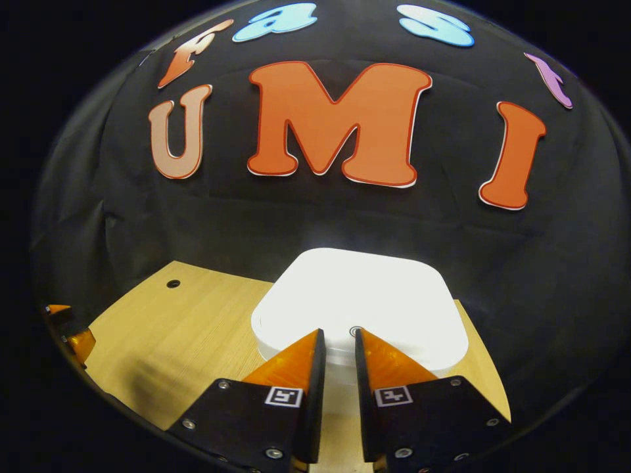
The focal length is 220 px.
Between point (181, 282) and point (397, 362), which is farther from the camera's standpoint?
point (181, 282)

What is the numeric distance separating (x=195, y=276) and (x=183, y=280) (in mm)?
52

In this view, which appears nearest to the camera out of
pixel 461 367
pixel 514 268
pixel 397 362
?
pixel 397 362

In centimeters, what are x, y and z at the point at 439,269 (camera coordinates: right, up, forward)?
(31.6, -9.6, 46.6)

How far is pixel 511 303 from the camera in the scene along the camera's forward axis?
380 millimetres

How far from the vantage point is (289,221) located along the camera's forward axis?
0.481 metres

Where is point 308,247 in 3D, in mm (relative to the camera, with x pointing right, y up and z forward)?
(-17, -30, 513)

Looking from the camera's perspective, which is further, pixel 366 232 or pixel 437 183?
pixel 366 232

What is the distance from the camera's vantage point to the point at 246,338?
40.7 centimetres

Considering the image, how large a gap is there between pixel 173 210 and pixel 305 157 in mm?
479

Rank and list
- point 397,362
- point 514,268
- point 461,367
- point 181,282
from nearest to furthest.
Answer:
point 397,362 → point 461,367 → point 514,268 → point 181,282

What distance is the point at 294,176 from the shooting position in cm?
41.1

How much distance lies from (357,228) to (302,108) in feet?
1.003

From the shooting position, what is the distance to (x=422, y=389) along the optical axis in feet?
0.178

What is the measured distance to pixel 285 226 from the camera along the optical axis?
0.493m

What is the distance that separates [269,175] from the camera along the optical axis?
42.3 centimetres

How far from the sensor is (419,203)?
1.261 ft

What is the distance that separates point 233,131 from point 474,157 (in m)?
0.499

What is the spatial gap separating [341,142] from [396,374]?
38.1 centimetres

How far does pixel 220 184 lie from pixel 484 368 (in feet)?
2.647

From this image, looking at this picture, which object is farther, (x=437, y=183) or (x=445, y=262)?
(x=445, y=262)

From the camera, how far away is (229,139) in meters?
0.389

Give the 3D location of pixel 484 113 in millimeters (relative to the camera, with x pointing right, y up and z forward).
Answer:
(314, 278, 235)
